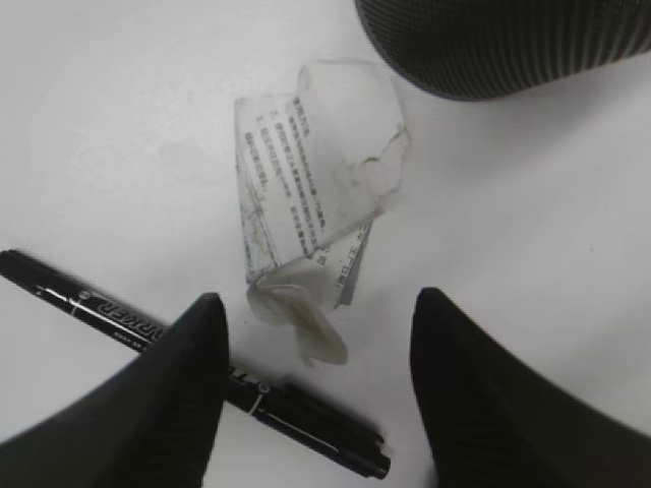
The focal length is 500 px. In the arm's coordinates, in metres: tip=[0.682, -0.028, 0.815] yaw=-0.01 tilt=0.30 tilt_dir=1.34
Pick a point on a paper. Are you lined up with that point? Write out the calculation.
Paper: pixel (308, 214)
Where the gripper would land: (310, 284)
Gap right in the picture ≈ -0.001 m
Gap up in the picture ≈ 0.025 m
Picture right, in the arm's axes = (cos(yaw), sin(yaw)) = (cos(-0.01), sin(-0.01)) = (1.000, -0.010)
Picture up, in the arm's axes = (-sin(yaw), cos(yaw)) = (0.010, 1.000)
Move = gap right · picture right + gap up · picture up = -0.001 · (1.000, -0.010) + 0.025 · (0.010, 1.000) = (-0.001, 0.025) m
Goal = tip + move = (0.682, -0.028) + (-0.001, 0.025) = (0.681, -0.003) m
Length of the move = √((-0.001)² + 0.025²) = 0.025 m
Lined up (within 0.02 m)? 0.025 ≥ 0.02, so no
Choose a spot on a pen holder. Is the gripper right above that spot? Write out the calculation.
Pen holder: pixel (464, 50)
Where the gripper would land: (310, 284)
Gap right in the picture ≈ 0.035 m
Gap up in the picture ≈ 0.066 m
Picture right, in the arm's axes = (cos(yaw), sin(yaw)) = (cos(-0.01), sin(-0.01)) = (1.000, -0.010)
Picture up, in the arm's axes = (-sin(yaw), cos(yaw)) = (0.010, 1.000)
Move = gap right · picture right + gap up · picture up = 0.035 · (1.000, -0.010) + 0.066 · (0.010, 1.000) = (0.036, 0.066) m
Goal = tip + move = (0.682, -0.028) + (0.036, 0.066) = (0.718, 0.038) m
Length of the move = √(0.036² + 0.066²) = 0.075 m
Lined up (within 0.02 m)? 0.075 ≥ 0.02, so no
